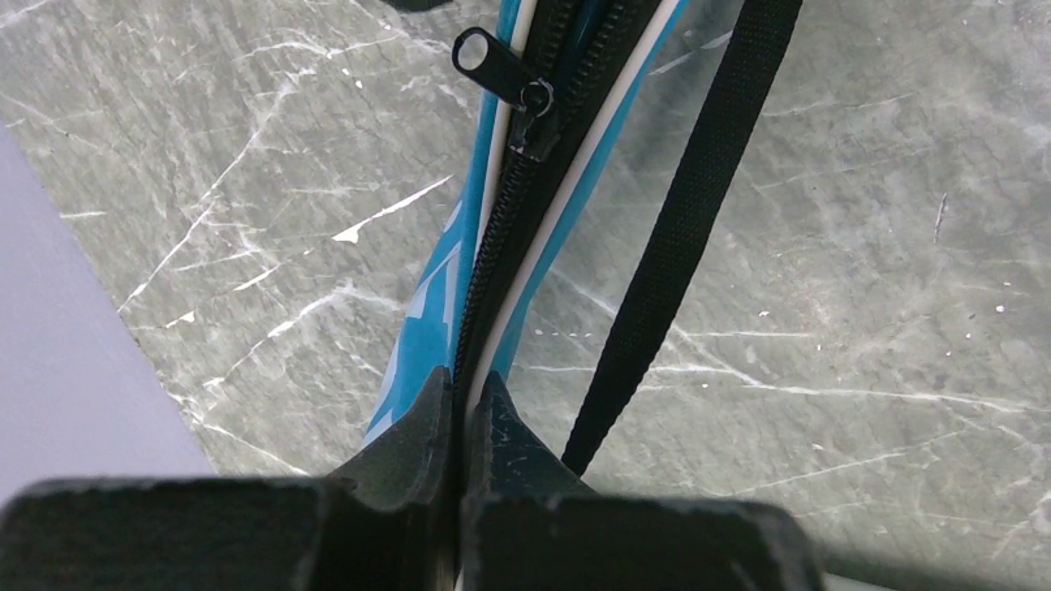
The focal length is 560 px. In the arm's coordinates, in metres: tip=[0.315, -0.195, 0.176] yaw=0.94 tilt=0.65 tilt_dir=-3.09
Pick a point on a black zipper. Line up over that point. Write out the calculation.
Black zipper: pixel (554, 111)
Spot straight below the gripper: (628, 237)
Error right in the picture ≈ 0.026 m (as if seen from straight overhead; perspective puts the point's pixel left of the landing spot)
Error up in the picture ≈ 0.068 m
Picture right, in the arm's axes = (cos(yaw), sin(yaw)) = (cos(0.94), sin(0.94)) = (0.590, 0.808)
Picture up, in the arm's axes = (-sin(yaw), cos(yaw)) = (-0.808, 0.590)
Move = error right × picture right + error up × picture up = 0.026 × (0.590, 0.808) + 0.068 × (-0.808, 0.590) = (-0.040, 0.061) m
Goal = tip + move = (0.315, -0.195) + (-0.040, 0.061) = (0.275, -0.134) m
Distance to move = √((-0.040)² + 0.061²) = 0.073 m
Lined up already (within 0.02 m)? 0.073 ≥ 0.02, so no
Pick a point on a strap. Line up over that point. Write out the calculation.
Strap: pixel (776, 31)
Spot straight below the gripper: (628, 237)
Error right in the picture ≈ 0.053 m
Error up in the picture ≈ 0.092 m
Picture right, in the arm's axes = (cos(yaw), sin(yaw)) = (cos(0.94), sin(0.94)) = (0.590, 0.808)
Picture up, in the arm's axes = (-sin(yaw), cos(yaw)) = (-0.808, 0.590)
Move = error right × picture right + error up × picture up = 0.053 × (0.590, 0.808) + 0.092 × (-0.808, 0.590) = (-0.043, 0.097) m
Goal = tip + move = (0.315, -0.195) + (-0.043, 0.097) = (0.272, -0.098) m
Distance to move = √((-0.043)² + 0.097²) = 0.106 m
Lined up already (within 0.02 m)? 0.106 ≥ 0.02, so no
